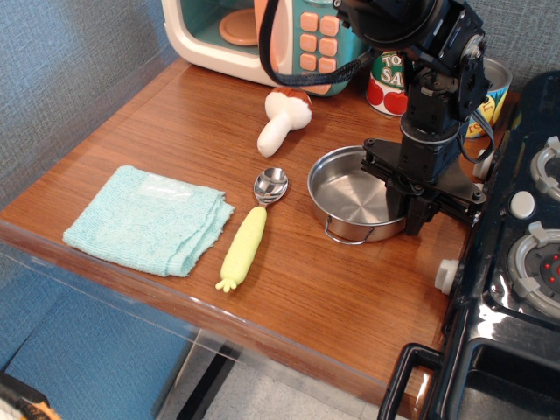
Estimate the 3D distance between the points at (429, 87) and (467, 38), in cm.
4.4
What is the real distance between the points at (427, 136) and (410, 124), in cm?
1.5
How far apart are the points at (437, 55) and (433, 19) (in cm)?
4.6
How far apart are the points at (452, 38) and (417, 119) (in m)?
0.078
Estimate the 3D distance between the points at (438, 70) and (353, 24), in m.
0.069
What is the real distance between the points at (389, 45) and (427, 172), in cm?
14.6
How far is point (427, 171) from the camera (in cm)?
38.3
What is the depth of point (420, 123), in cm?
36.0
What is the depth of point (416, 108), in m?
0.354
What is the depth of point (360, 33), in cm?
26.8
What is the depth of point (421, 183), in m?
0.394
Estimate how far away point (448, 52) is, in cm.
29.2
